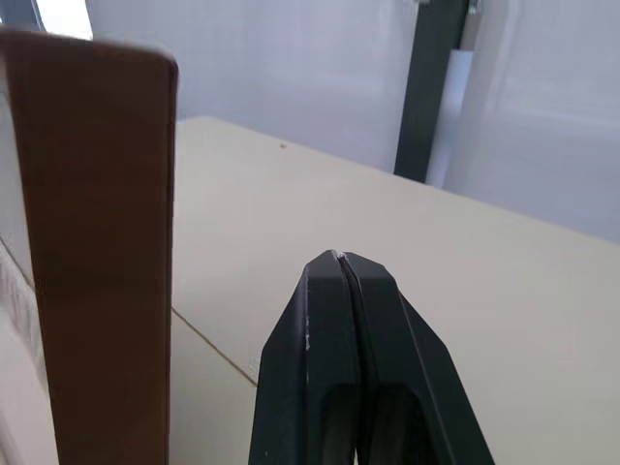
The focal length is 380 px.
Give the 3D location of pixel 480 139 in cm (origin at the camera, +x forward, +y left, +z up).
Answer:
(57.9, -26.5, 14.0)

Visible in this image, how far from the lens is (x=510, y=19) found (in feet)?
1.627

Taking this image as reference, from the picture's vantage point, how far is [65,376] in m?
0.085

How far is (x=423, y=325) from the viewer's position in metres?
0.068

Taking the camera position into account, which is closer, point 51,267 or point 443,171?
point 51,267

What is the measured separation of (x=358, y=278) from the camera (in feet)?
0.247

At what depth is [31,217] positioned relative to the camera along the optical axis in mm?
68

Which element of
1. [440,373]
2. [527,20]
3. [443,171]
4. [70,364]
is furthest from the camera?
[443,171]

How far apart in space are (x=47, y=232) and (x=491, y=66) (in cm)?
60.2

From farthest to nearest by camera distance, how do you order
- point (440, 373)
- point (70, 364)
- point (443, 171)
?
point (443, 171)
point (70, 364)
point (440, 373)

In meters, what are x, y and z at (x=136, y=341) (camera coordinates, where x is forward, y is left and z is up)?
(0.088, 0.040, -0.026)

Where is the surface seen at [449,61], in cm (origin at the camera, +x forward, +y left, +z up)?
(55.5, -20.9, 25.1)

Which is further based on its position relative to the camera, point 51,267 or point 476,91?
point 476,91

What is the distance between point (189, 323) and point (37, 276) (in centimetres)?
21.0

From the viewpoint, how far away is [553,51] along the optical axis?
0.474m

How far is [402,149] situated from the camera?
0.662 metres

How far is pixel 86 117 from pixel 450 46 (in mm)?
592

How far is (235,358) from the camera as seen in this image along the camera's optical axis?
24.5cm

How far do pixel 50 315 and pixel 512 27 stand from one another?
0.604m

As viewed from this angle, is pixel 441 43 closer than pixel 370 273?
No

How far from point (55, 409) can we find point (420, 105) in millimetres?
624

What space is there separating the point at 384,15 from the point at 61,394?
676 millimetres

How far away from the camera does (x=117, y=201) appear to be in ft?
0.241
